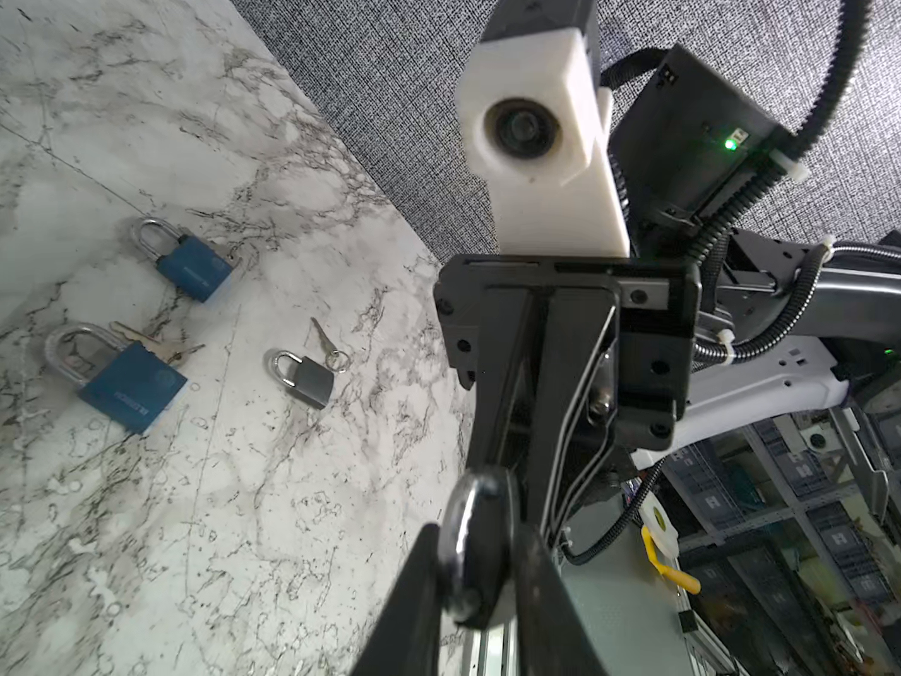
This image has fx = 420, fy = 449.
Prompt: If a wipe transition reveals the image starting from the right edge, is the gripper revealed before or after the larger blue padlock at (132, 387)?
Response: before

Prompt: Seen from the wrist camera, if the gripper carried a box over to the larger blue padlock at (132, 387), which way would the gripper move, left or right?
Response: left

